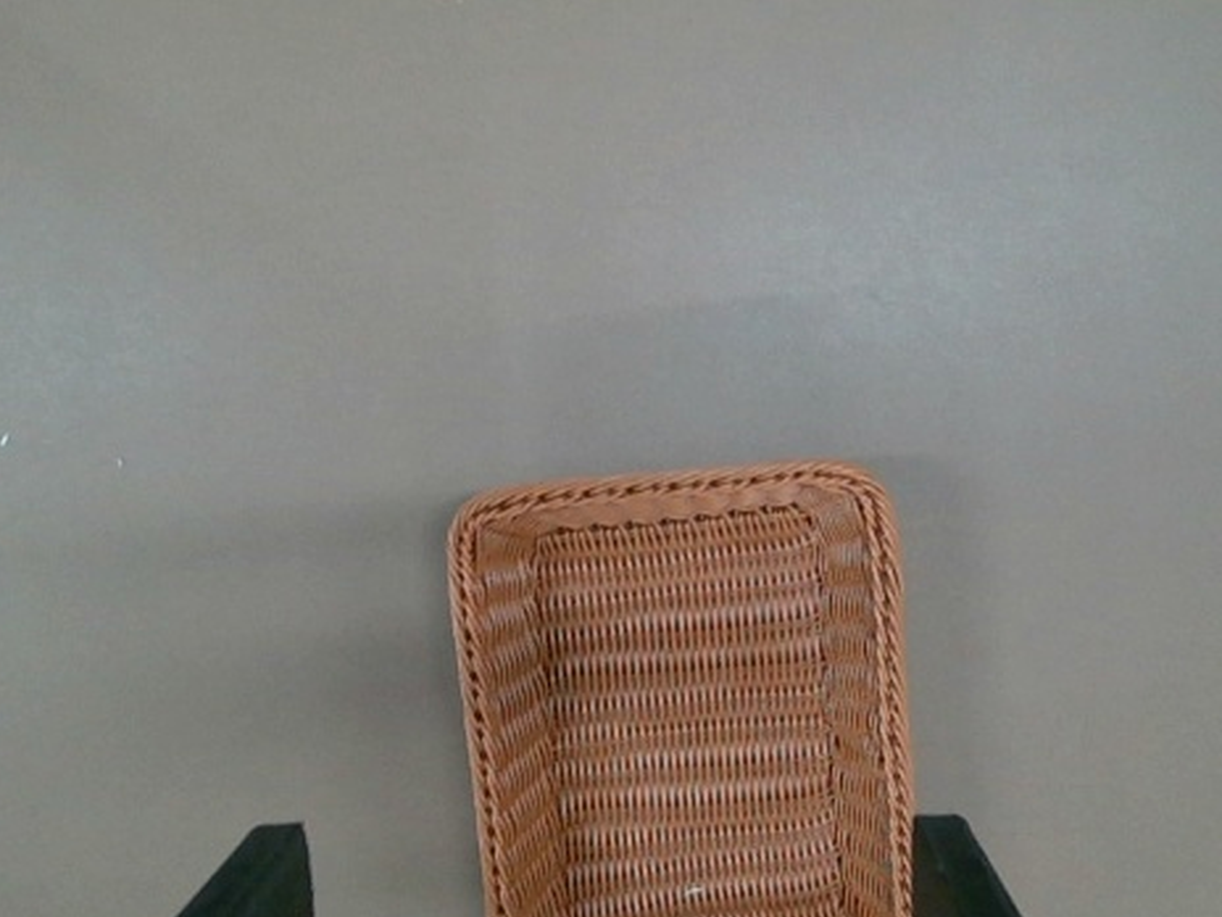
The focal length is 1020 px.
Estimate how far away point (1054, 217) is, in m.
0.583
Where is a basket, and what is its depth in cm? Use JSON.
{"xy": [683, 639], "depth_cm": 61.3}
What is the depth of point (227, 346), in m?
0.611
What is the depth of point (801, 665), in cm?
61.1
